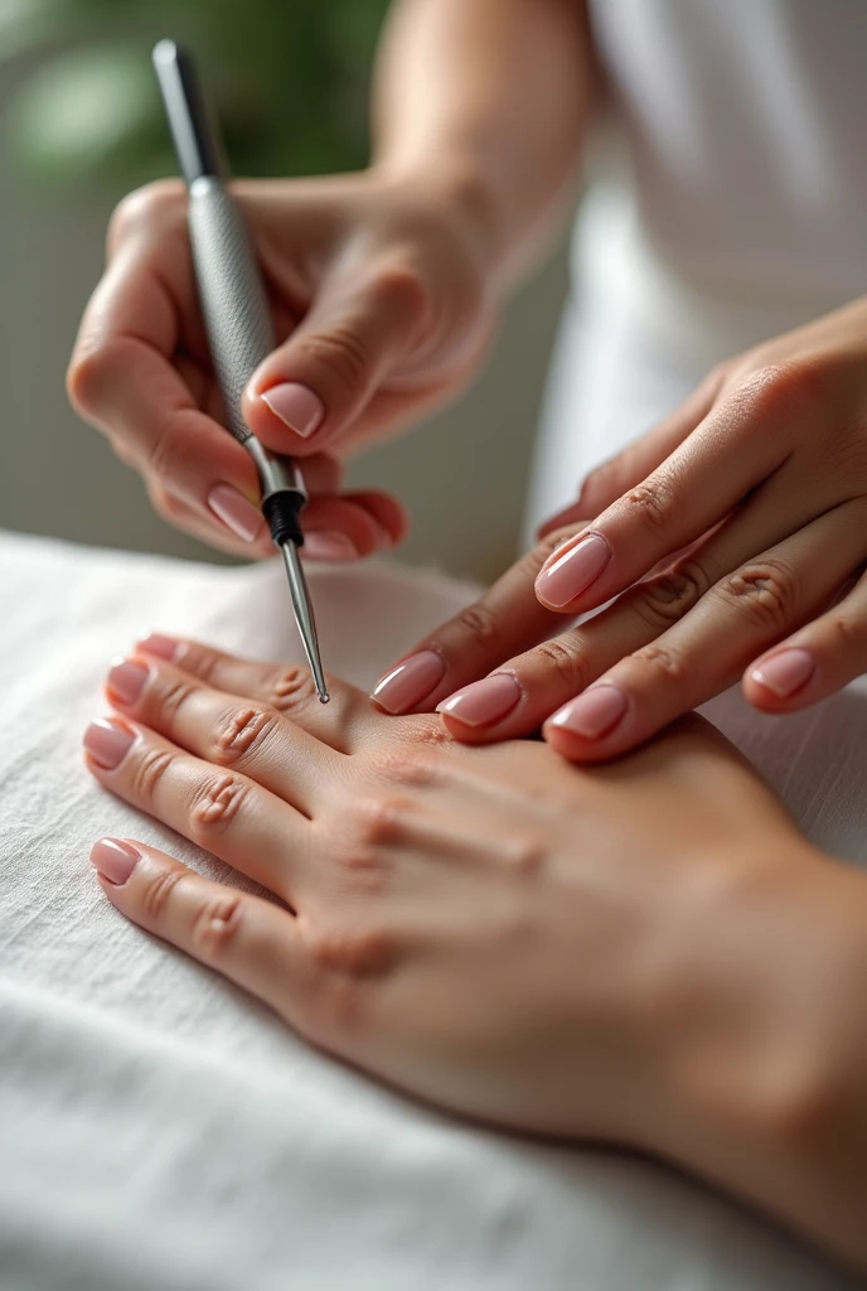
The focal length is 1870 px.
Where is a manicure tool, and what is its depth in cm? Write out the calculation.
Location: (236, 314)
Edge pixels: (169, 40), (324, 701)
Span in pixels = √((324 − 169)² + (701 − 40)²) = 679 px
True span ≈ 10.5 cm
Distance from the camera = focal length × true span / span in pixels = 1870 × 10.5 / 679 = 28.9 cm
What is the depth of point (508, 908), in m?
0.216
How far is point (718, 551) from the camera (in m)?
0.254
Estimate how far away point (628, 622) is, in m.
0.249
